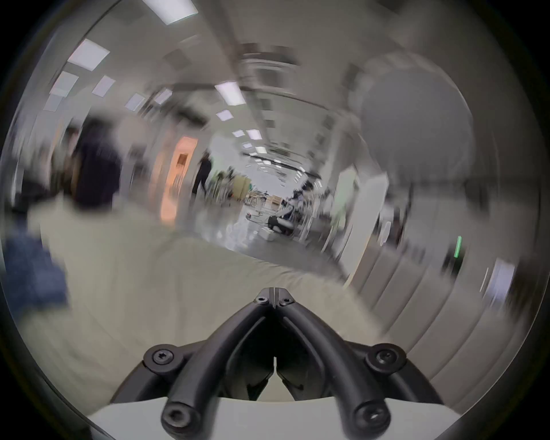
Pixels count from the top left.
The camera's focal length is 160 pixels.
In camera coordinates, the point at (249, 150) has a depth of 6.105 meters.
The depth of the point at (136, 253) is 0.459 meters.
Comparing the point at (399, 327) and the point at (259, 178), the smaller distance from the camera belongs to the point at (399, 327).
The depth of the point at (236, 267) is 0.916 meters.
The camera is separated from the point at (185, 343) by 0.279 meters.
